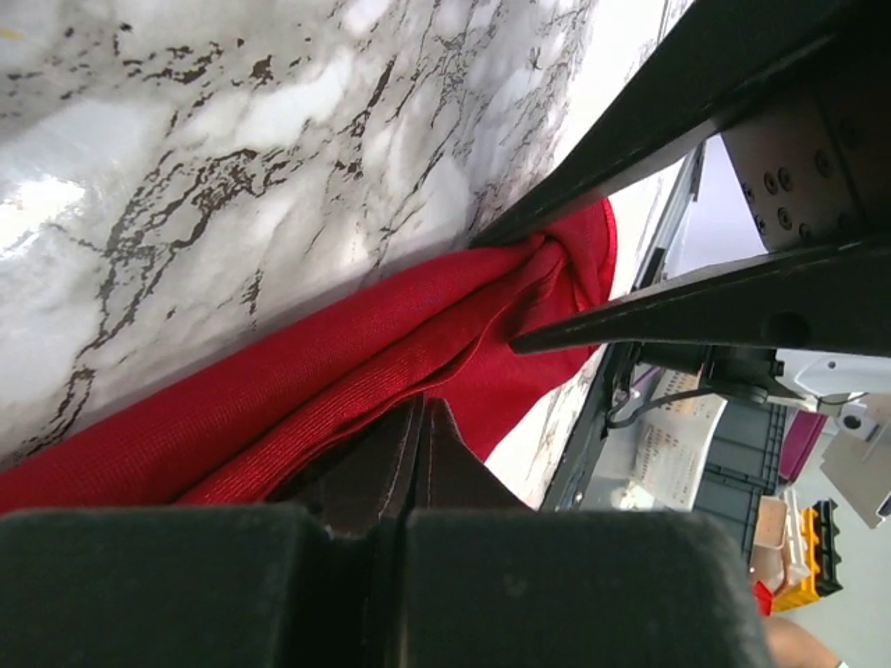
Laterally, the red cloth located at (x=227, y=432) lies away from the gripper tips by 29 mm left.
